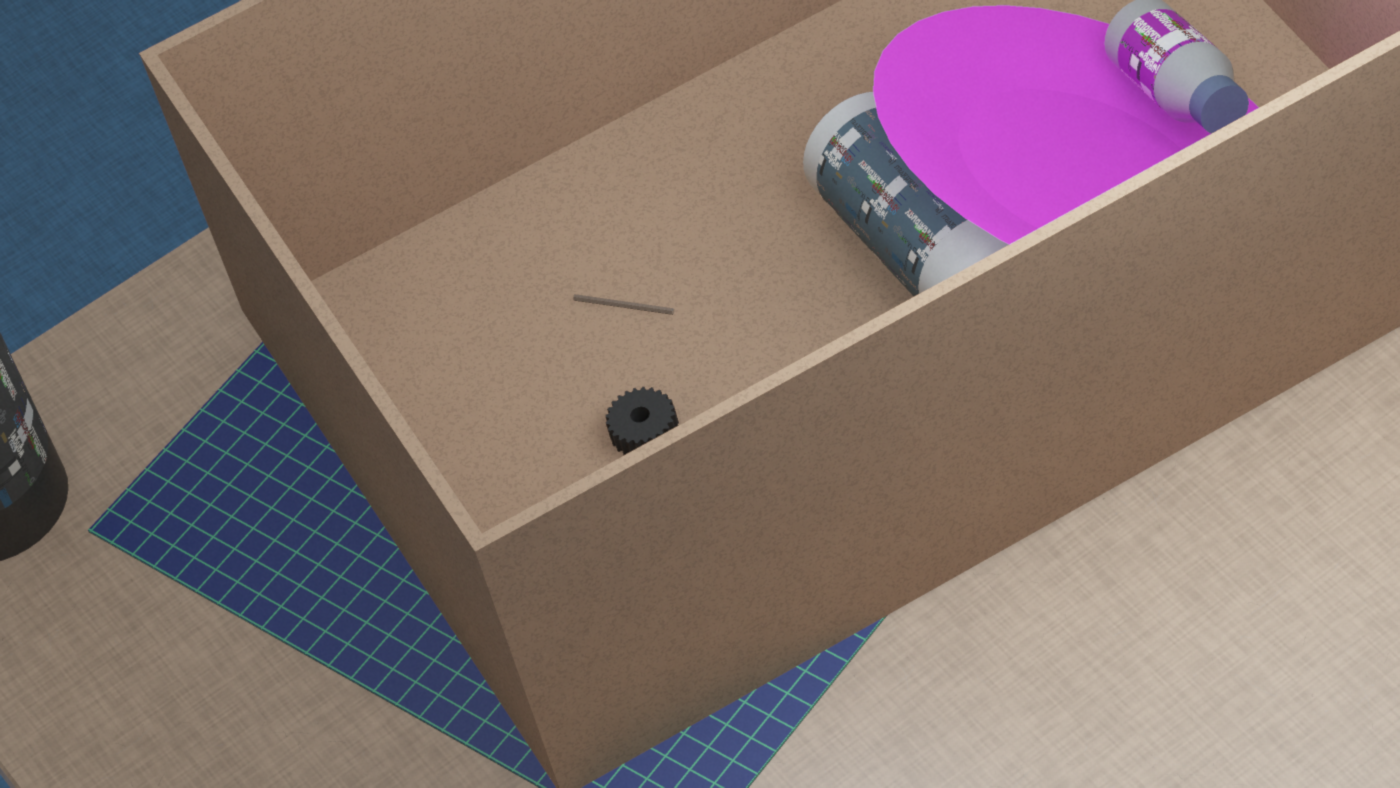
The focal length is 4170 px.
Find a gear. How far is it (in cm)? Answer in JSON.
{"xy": [639, 418], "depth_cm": 228.4}
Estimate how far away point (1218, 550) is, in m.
2.179
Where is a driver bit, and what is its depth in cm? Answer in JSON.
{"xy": [623, 304], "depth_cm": 233.7}
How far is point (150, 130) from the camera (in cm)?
350.1
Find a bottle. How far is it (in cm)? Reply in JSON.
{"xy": [1175, 65], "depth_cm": 228.3}
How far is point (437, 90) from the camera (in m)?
2.339
